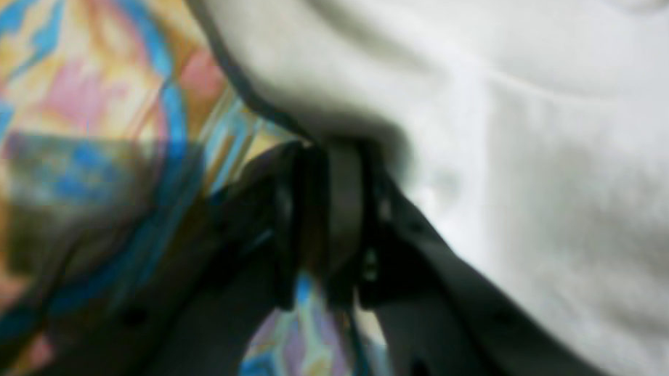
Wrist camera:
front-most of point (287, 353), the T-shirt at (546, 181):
point (287, 353)
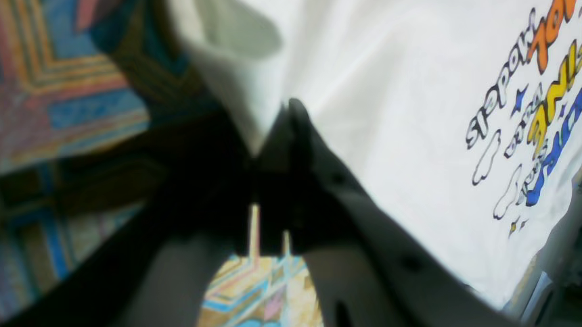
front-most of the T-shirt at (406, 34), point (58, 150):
point (58, 150)
